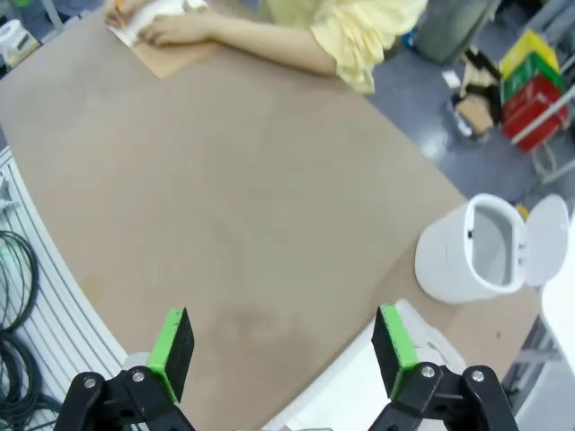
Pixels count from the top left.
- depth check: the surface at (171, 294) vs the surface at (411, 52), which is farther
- The surface at (411, 52).
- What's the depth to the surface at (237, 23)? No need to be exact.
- Approximately 21 inches.
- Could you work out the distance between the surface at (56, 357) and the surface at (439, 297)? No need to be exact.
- Approximately 28 inches.
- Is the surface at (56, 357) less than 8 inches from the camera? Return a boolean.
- False
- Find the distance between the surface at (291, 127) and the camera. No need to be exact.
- Approximately 21 inches.
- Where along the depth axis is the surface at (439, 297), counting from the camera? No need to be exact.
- Approximately 19 inches.
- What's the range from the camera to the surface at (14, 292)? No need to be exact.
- Approximately 20 inches.
